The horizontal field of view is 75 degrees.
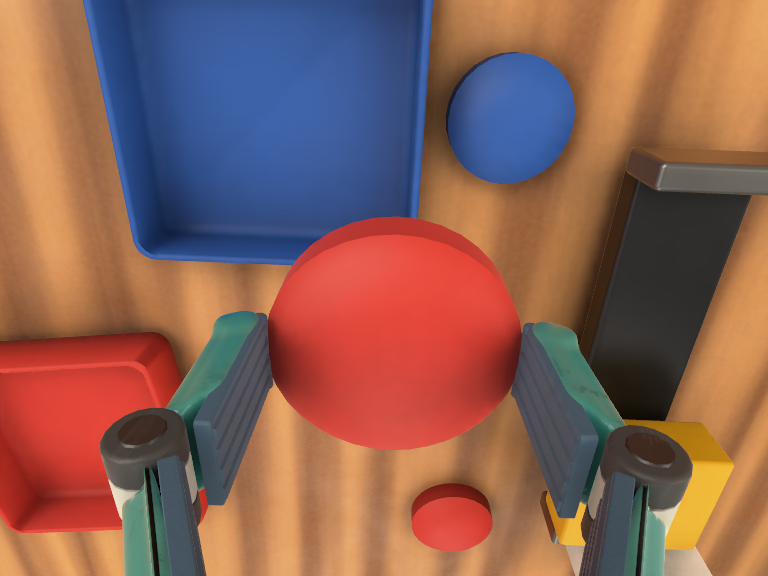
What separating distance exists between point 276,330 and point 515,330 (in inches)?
2.52

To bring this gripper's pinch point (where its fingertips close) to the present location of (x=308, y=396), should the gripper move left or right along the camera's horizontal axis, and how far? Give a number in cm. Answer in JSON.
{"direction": "left", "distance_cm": 2.4}

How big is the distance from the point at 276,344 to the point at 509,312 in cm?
6.3

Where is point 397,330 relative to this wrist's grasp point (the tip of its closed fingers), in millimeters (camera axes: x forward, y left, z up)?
(-7, -1, 12)

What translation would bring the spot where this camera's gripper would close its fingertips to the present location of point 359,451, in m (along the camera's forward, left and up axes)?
(0.150, 0.017, -0.070)

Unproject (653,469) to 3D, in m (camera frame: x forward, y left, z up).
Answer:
(0.090, -0.048, -0.033)

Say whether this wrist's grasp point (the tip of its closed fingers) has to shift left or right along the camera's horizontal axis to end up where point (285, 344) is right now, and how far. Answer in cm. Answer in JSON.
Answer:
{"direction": "left", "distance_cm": 2.9}

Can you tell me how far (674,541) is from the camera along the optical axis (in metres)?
0.226

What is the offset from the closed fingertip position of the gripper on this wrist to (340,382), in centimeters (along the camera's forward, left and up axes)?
(0.1, 1.4, -0.3)

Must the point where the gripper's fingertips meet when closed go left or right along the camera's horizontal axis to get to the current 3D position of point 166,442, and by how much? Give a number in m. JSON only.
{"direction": "left", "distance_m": 0.043}

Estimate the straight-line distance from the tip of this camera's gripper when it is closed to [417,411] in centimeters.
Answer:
1.4

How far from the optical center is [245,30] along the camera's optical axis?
0.185 meters

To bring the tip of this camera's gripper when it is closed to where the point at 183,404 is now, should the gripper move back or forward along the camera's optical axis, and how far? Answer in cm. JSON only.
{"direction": "back", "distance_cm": 3.2}

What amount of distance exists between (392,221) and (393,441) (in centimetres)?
6.5

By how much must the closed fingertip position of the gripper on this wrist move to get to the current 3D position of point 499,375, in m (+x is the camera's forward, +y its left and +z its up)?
(0.002, -0.029, -0.001)

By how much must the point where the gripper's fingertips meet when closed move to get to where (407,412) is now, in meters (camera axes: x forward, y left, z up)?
(0.005, -0.004, -0.012)

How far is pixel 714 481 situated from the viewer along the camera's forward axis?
0.683 feet

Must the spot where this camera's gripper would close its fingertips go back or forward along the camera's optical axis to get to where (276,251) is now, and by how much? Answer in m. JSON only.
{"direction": "forward", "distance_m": 0.072}

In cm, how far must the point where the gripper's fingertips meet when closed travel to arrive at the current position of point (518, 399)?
3.6

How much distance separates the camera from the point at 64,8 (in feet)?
0.609
